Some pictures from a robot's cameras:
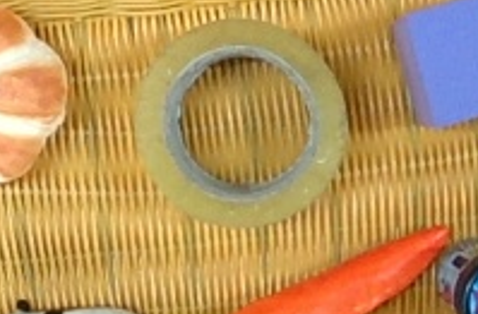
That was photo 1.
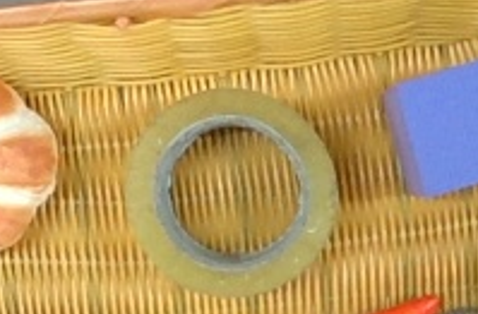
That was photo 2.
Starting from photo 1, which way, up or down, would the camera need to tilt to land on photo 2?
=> up
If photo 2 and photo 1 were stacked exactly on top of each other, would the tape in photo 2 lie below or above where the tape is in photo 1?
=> below
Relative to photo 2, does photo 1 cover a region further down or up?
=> down
